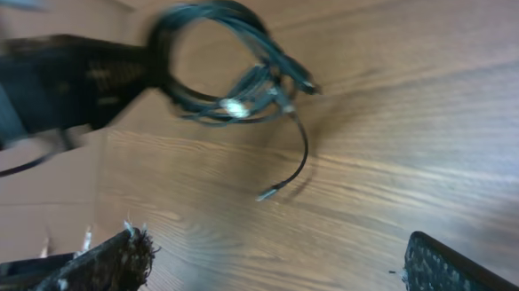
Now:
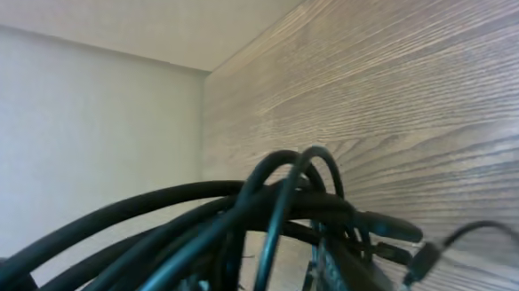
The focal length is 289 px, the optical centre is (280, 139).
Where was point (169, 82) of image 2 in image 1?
[91, 5]
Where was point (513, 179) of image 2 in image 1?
[323, 108]
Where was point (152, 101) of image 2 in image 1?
[69, 19]
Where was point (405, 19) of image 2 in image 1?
[293, 0]
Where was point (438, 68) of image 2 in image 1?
[303, 37]
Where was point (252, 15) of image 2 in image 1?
out of view
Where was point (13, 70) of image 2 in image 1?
out of view
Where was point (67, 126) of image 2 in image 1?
out of view
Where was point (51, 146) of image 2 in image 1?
out of view
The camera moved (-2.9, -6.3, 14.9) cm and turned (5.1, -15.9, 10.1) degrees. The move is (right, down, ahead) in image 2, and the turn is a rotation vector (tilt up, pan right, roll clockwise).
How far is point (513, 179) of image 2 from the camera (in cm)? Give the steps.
In image 1: (323, 108)
Lens distortion: small
Without the rotation = (323, 108) rotated by (-5.1, 15.9, -10.1) degrees = (405, 117)
Disparity in x = 405 − 513 = -108 px
Pixels from centre = 405 − 280 = 125 px
Depth = (focal length × move right − pixels from centre × move ahead) ÷ disparity = (289 × (-2.9) − 125 × 14.9) ÷ (-108) = (-838.1 − 1862.5) ÷ (-108) = -2700.6 ÷ (-108) = 25.0 cm
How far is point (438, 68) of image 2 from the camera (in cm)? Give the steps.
In image 1: (303, 37)
Lens distortion: small
Without the rotation = (303, 37) rotated by (-5.1, 15.9, -10.1) degrees = (368, 51)
Disparity in x = 368 − 438 = -70 px
Pixels from centre = 368 − 280 = 88 px
Depth = (focal length × move right − pixels from centre × move ahead) ÷ disparity = (289 × (-2.9) − 88 × 14.9) ÷ (-70) = (-838.1 − 1311.2) ÷ (-70) = -2149.3 ÷ (-70) = 30.7 cm
